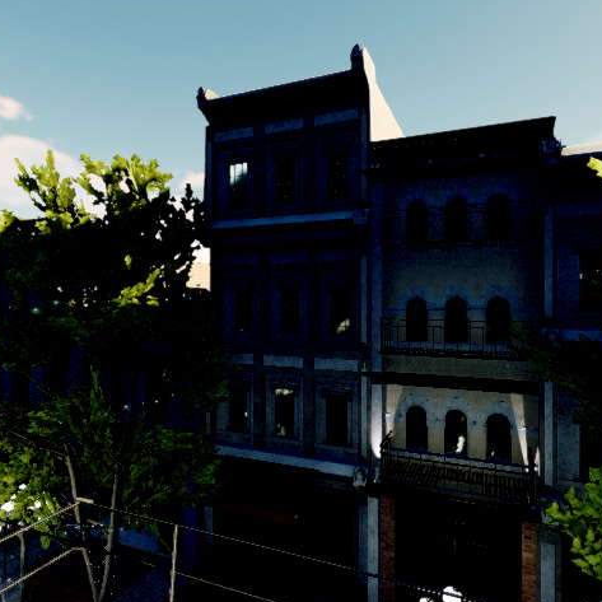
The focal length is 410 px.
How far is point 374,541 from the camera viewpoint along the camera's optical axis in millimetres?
10296

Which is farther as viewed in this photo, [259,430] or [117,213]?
[259,430]

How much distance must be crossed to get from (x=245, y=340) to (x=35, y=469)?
5.88 metres

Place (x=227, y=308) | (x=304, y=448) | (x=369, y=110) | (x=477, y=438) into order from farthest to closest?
(x=227, y=308) → (x=304, y=448) → (x=369, y=110) → (x=477, y=438)

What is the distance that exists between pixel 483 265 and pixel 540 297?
4.92 feet

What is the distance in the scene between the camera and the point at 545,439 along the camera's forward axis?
342 inches

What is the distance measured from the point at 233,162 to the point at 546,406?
10782 millimetres

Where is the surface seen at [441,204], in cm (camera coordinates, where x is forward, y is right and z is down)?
(1003, 356, -246)

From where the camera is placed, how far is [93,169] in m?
8.15

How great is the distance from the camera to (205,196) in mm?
12921

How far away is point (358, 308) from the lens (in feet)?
35.3

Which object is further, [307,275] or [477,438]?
[307,275]

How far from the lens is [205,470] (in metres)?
9.83

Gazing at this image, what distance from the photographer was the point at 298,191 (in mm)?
11710

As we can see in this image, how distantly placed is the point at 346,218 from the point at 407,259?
193 centimetres

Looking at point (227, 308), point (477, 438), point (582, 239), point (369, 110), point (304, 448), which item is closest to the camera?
point (582, 239)

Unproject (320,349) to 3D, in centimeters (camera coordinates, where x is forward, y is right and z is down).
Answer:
(1138, 57, 134)

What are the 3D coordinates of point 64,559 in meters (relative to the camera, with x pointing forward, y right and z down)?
(13.50, -7.38, 8.11)

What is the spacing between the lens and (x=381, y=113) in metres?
12.0

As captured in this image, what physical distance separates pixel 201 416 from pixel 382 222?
7978 millimetres

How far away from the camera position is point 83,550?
33.6ft

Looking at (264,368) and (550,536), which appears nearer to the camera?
(550,536)

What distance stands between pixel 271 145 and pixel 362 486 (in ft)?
32.1
